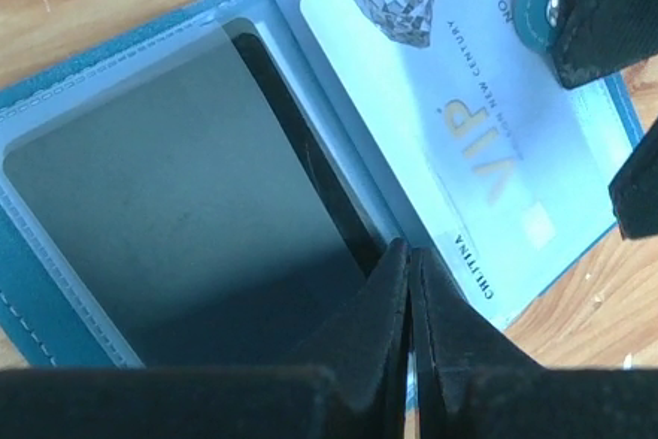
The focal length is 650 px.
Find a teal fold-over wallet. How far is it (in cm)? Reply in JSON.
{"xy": [166, 196], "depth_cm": 12.9}
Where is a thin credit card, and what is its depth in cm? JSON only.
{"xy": [464, 106], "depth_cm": 15.3}
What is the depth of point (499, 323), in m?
0.157
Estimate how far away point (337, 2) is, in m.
0.139
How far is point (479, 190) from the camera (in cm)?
15.4
